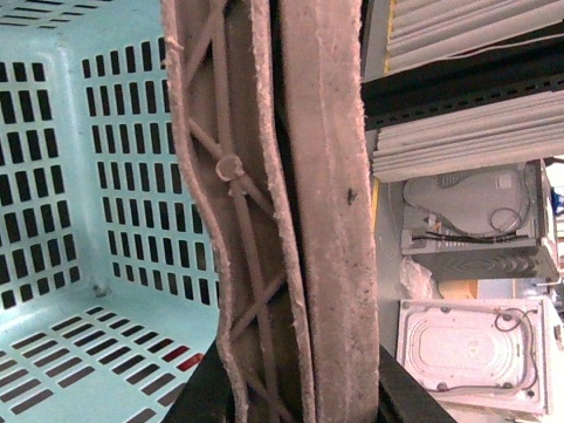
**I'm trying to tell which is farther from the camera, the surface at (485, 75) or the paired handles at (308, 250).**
surface at (485, 75)

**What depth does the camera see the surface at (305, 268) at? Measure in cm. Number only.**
7.4

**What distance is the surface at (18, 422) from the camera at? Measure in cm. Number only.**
24.4

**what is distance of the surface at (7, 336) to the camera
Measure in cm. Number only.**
31.4

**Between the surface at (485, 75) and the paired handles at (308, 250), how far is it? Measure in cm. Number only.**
79.7

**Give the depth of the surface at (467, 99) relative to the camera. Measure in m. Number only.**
0.801

